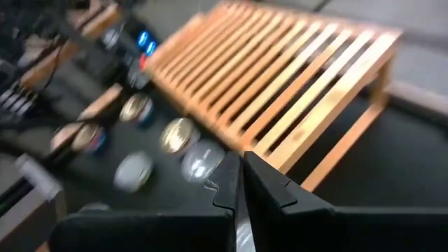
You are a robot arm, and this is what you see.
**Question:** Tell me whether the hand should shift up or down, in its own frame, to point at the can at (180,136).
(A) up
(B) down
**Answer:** B

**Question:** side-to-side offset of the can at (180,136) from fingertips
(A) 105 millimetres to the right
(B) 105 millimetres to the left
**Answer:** B

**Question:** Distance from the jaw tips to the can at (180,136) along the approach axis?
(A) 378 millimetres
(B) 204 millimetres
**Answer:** A

